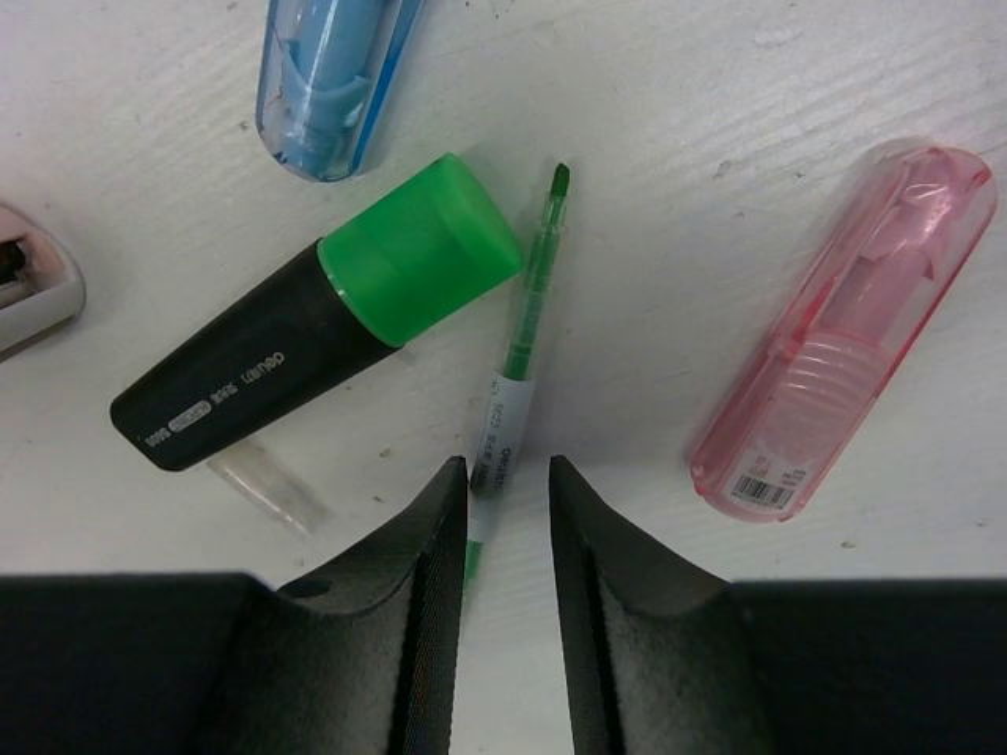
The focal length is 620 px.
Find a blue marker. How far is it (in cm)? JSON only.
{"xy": [334, 51], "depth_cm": 10.5}
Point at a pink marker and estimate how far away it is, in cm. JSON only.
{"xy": [921, 211], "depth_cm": 11.4}
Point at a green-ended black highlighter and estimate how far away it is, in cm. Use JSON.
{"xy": [435, 244], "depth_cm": 11.4}
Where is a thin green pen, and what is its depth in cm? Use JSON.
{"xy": [512, 389], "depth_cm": 13.7}
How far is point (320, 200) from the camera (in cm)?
12.8
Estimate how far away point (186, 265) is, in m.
0.136
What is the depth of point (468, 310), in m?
0.137
